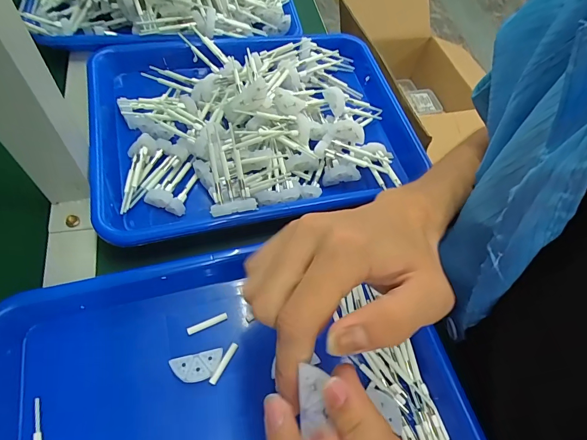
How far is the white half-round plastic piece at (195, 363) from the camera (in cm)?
27.6
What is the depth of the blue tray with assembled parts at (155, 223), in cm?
37.9
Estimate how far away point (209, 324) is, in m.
0.294
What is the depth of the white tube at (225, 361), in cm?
28.2
